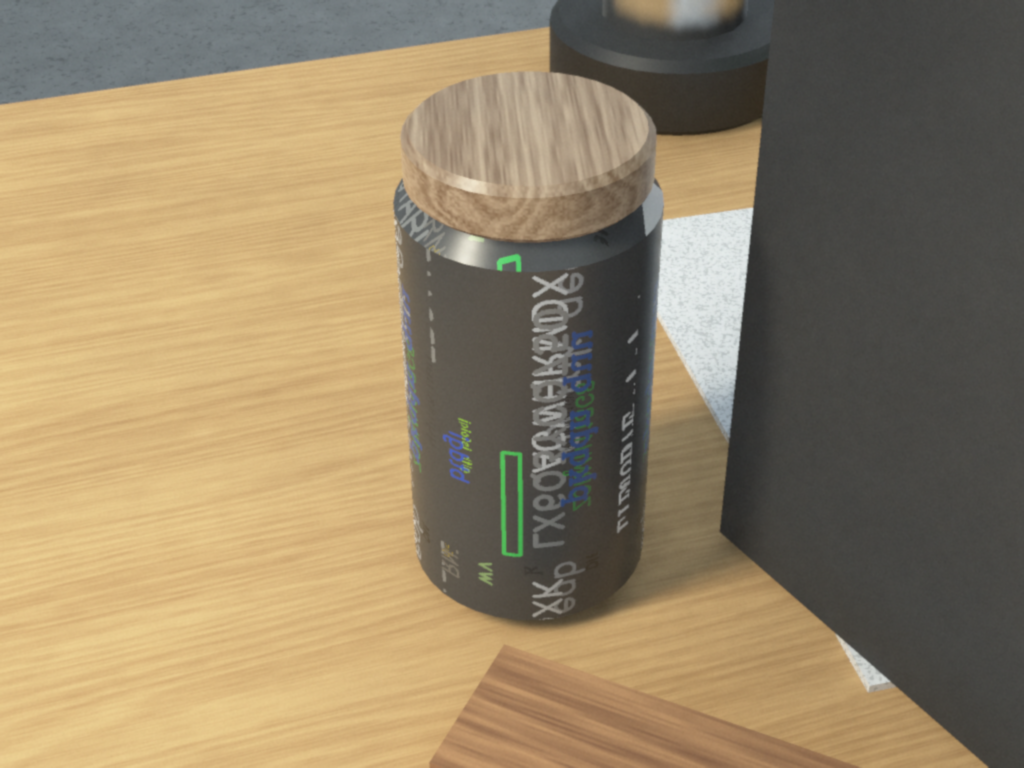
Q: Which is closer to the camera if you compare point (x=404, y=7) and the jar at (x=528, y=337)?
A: The jar at (x=528, y=337)
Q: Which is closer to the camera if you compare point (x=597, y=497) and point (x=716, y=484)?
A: Point (x=597, y=497)
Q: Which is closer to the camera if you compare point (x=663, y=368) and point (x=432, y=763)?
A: Point (x=432, y=763)
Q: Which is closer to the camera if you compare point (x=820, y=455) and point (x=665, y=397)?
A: Point (x=820, y=455)
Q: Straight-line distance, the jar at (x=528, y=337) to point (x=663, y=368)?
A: 167 millimeters
